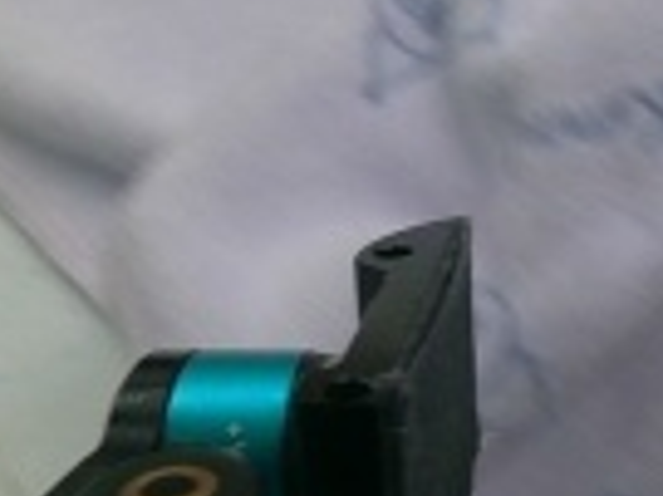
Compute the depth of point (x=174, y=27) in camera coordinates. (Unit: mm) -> 237 millimetres
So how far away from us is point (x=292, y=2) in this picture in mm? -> 238 millimetres
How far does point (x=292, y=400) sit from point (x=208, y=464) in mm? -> 10 millimetres
